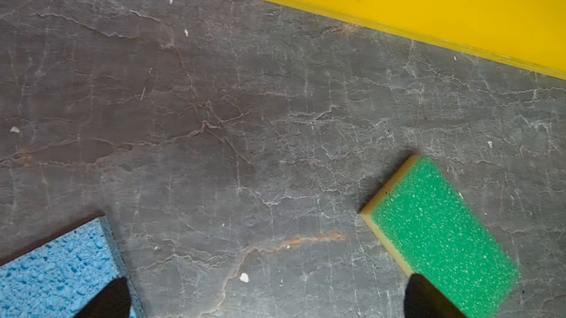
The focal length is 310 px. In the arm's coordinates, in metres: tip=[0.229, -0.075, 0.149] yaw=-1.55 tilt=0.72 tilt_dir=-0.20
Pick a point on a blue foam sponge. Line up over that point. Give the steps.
Blue foam sponge: pixel (38, 290)
Going straight down, the gripper lands at: (231, 234)
Error right in the picture ≈ -0.120 m
Error up in the picture ≈ -0.026 m
Picture right, in the arm's axes = (cos(yaw), sin(yaw)) = (cos(-1.55), sin(-1.55)) = (0.021, -1.000)
Picture up, in the arm's axes = (-sin(yaw), cos(yaw)) = (1.000, 0.021)
Move = error right × picture right + error up × picture up = -0.120 × (0.021, -1.000) + (-0.026) × (1.000, 0.021) = (-0.029, 0.119) m
Goal = tip + move = (0.229, -0.075) + (-0.029, 0.119) = (0.200, 0.044) m
Distance to move = √((-0.029)² + 0.119²) = 0.122 m
Already lined up (within 0.02 m)? 0.122 ≥ 0.02, so no
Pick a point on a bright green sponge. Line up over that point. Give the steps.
Bright green sponge: pixel (419, 217)
Going straight down, the gripper lands at: (231, 234)
Error right in the picture ≈ 0.141 m
Error up in the picture ≈ 0.009 m
Picture right, in the arm's axes = (cos(yaw), sin(yaw)) = (cos(-1.55), sin(-1.55)) = (0.021, -1.000)
Picture up, in the arm's axes = (-sin(yaw), cos(yaw)) = (1.000, 0.021)
Move = error right × picture right + error up × picture up = 0.141 × (0.021, -1.000) + 0.009 × (1.000, 0.021) = (0.012, -0.141) m
Goal = tip + move = (0.229, -0.075) + (0.012, -0.141) = (0.241, -0.216) m
Distance to move = √(0.012² + (-0.141)²) = 0.142 m
Already lined up (within 0.02 m)? 0.142 ≥ 0.02, so no
